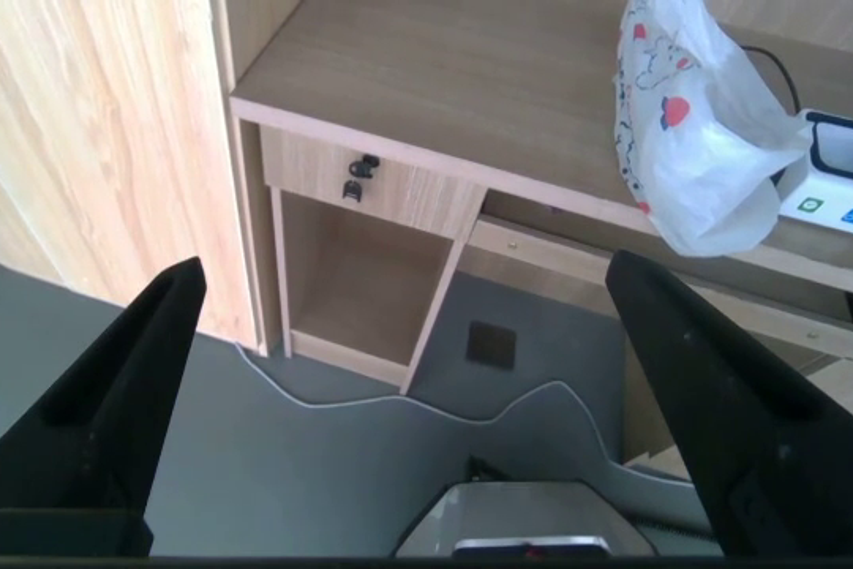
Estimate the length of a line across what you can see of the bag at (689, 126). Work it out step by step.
Physical size ≈ 24.6 cm
Opposite edges: (619, 45), (774, 225)
Apparent size = sqrt((774 - 619)^2 + (225 - 45)^2) = 238 px
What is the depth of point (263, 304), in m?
0.933
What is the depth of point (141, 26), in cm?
53.1
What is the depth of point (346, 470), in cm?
102.1
